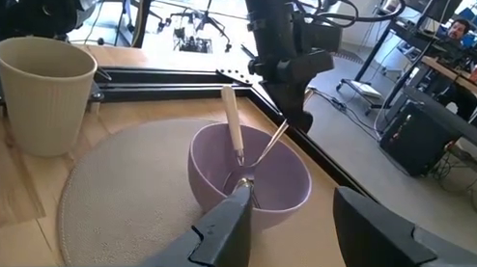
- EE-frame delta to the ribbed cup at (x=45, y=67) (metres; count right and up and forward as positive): [-0.252, 0.016, 0.251]
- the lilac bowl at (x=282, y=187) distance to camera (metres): 0.402
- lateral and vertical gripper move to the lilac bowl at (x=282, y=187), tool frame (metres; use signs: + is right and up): [0.009, -0.136]
